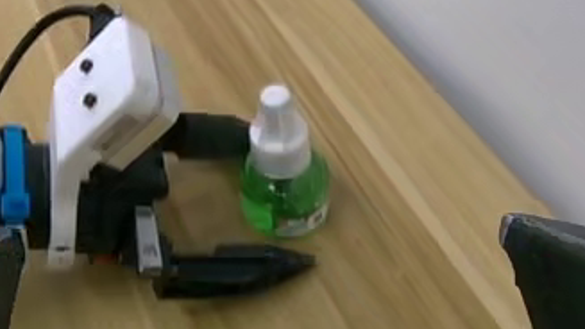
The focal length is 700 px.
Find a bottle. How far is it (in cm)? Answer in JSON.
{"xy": [285, 172], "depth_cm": 32.4}
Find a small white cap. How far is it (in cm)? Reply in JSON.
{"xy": [281, 136], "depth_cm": 31.5}
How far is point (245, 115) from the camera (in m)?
0.408
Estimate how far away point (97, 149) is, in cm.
28.1
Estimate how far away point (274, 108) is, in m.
0.310
